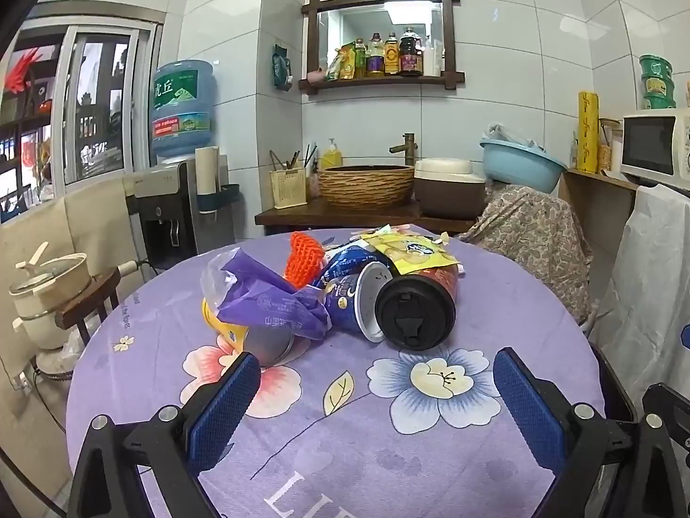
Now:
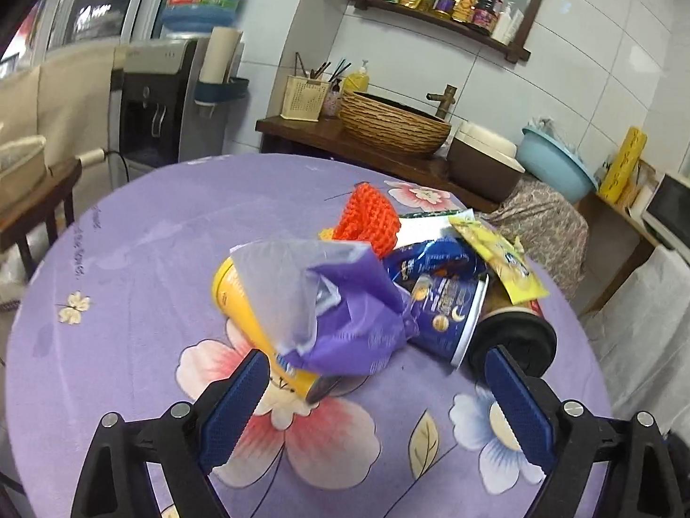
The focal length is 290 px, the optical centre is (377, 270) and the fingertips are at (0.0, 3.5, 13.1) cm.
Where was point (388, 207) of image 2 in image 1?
[311, 242]
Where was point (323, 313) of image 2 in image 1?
[230, 289]
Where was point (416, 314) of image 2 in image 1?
[328, 302]
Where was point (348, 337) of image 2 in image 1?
[242, 299]
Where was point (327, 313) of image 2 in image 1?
[232, 289]
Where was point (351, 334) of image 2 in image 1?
[244, 298]
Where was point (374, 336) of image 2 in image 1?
[263, 300]
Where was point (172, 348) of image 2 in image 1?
[182, 353]
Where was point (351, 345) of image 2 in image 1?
[244, 303]
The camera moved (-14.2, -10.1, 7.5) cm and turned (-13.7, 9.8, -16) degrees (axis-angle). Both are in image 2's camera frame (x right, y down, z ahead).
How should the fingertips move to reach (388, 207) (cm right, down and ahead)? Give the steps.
Match in image 1: (311, 242)
Lens distortion: small
With the camera's turn undone = (311, 242) rotated by (13.7, -9.8, 16) degrees = (273, 139)
Disparity in x = 273 − 388 = -115 px
Pixels from centre = 273 − 377 = -104 px
Depth = (focal length × move right − pixels from centre × move ahead) ÷ disparity = (290 × (-14.2) − (-104) × 7.5) ÷ (-115) = (-4118 − (-780)) ÷ (-115) = -3338 ÷ (-115) = 29.0 cm
Right of the camera = (x − centre x) × depth ÷ focal length = (388 − 377) × 29.0 ÷ 290 = 1.1 cm
Down from the camera = (y − centre y) × depth ÷ focal length = (207 − 270) × 29.0 ÷ 290 = -6.3 cm
Offset = (right, down, depth) − fingertips = (1.1, -6.3, 29.0) − (0.0, 3.5, 13.1) = (1.1, -9.8, 15.9) cm
Between the fingers? no
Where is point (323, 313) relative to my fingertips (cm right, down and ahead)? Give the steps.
Match in image 1: (230, 289)
Lens distortion: too large to triangulate
Depth ≈ 13.5 cm
Right of the camera = (x − centre x) × depth ÷ focal length = (323 − 377) × 13.5 ÷ 290 = -2.5 cm
Down from the camera = (y − centre y) × depth ÷ focal length = (313 − 270) × 13.5 ÷ 290 = 2.0 cm
Offset = (right, down, depth) − fingertips = (-2.5, 2.0, 13.5) − (0.0, 3.5, 13.1) = (-2.5, -1.5, 0.4) cm
Between the fingers? maybe
